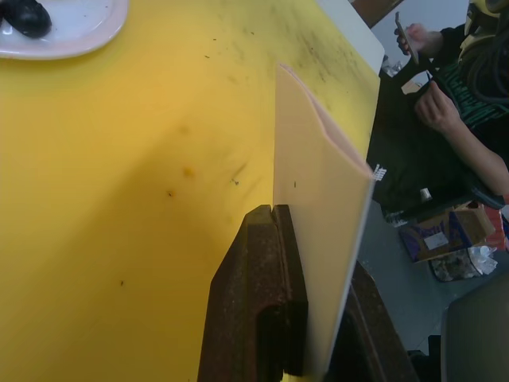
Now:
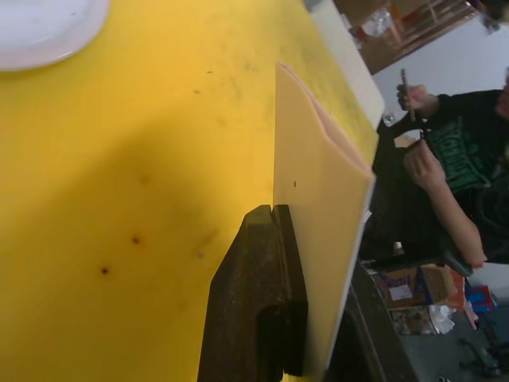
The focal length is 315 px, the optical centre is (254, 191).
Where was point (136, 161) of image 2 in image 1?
[172, 116]
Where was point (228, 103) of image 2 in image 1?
[235, 64]
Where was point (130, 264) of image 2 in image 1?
[185, 191]
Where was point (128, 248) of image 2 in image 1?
[181, 180]
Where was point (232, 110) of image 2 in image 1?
[239, 69]
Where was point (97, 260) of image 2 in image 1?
[161, 189]
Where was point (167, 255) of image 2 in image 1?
[211, 184]
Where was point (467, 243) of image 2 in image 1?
[494, 175]
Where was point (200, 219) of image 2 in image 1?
[231, 157]
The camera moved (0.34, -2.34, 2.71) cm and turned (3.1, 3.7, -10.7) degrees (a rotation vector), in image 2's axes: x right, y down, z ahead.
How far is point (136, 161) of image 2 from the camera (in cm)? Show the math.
Same point in image 1: (172, 116)
Lens distortion: small
Corrected for the turn = (172, 116) rotated by (-3.1, -3.7, 10.7) degrees = (165, 117)
Shift in y = 117 − 161 = -44 px
Pixels from centre = 117 − 191 = -74 px
Depth = (focal length × move down − pixels from centre × move ahead) ÷ shift = (315 × (-2.34) − (-74) × 2.71) ÷ (-44) = (-737.1 − (-200.54)) ÷ (-44) = -536.56 ÷ (-44) = 12.2 cm
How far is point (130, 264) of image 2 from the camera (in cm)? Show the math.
Same point in image 1: (185, 191)
Lens distortion: small
Corrected for the turn = (185, 191) rotated by (-3.1, -3.7, 10.7) degrees = (163, 193)
Shift in y = 193 − 264 = -71 px
Pixels from centre = 193 − 191 = 2 px
Depth = (focal length × move down − pixels from centre × move ahead) ÷ shift = (315 × (-2.34) − 2 × 2.71) ÷ (-71) = (-737.1 − 5.42) ÷ (-71) = -742.52 ÷ (-71) = 10.5 cm
